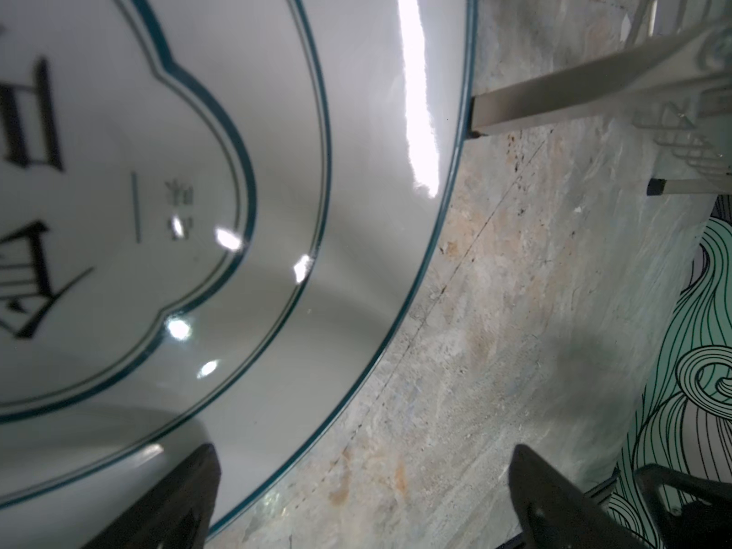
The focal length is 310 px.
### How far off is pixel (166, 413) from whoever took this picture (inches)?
3.6 inches

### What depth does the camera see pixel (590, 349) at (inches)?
12.7 inches

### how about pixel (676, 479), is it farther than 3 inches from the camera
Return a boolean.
true

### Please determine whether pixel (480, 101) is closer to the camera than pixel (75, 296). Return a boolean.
false

